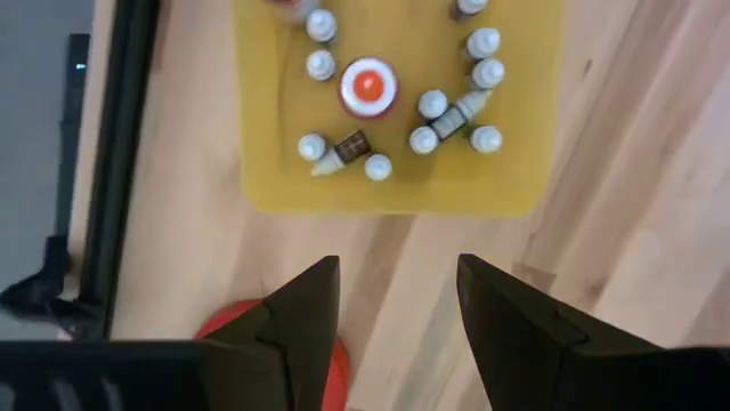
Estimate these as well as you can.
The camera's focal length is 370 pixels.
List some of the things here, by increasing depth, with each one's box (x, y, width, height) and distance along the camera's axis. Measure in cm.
1. small white-capped bottle: [465, 27, 36, 32]; 22.3 cm
2. small white-capped bottle: [307, 9, 31, 34]; 22.4 cm
3. small white-capped bottle: [470, 58, 35, 32]; 22.6 cm
4. small white-capped bottle: [306, 49, 30, 32]; 22.7 cm
5. small white-capped bottle: [419, 90, 29, 30]; 23.3 cm
6. small white-capped bottle: [469, 126, 34, 28]; 23.7 cm
7. small white-capped bottle: [409, 127, 30, 28]; 23.9 cm
8. small white-capped bottle: [298, 134, 28, 27]; 23.9 cm
9. small white-capped bottle: [365, 153, 27, 29]; 24.3 cm
10. small white-capped bottle: [429, 90, 63, 52]; 25.5 cm
11. small white-capped bottle: [311, 130, 62, 46]; 26.1 cm
12. yellow tray: [235, 0, 328, 216]; 27.5 cm

